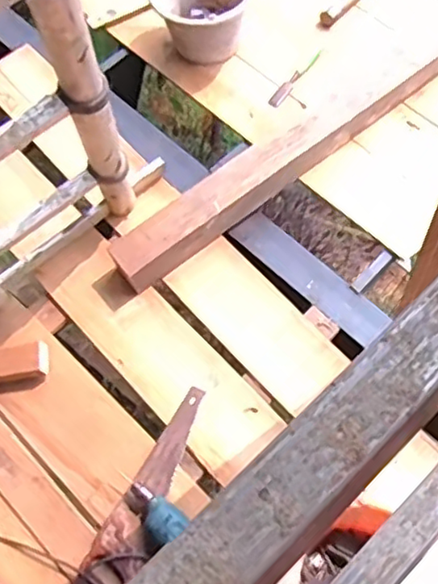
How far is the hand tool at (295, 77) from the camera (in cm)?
175.1
